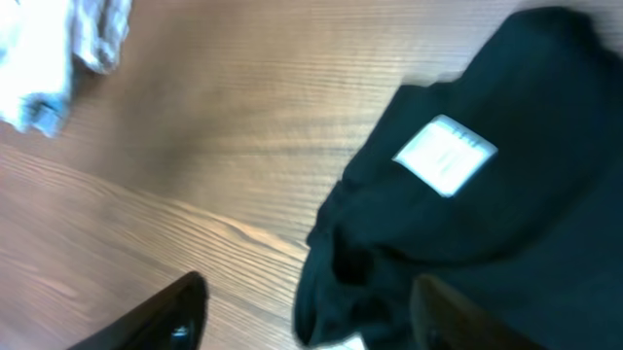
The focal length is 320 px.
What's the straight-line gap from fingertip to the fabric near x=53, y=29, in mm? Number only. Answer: 398
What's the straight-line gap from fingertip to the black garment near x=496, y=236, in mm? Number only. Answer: 103
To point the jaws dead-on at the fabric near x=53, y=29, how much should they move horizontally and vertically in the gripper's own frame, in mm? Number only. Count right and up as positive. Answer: [-268, 73]
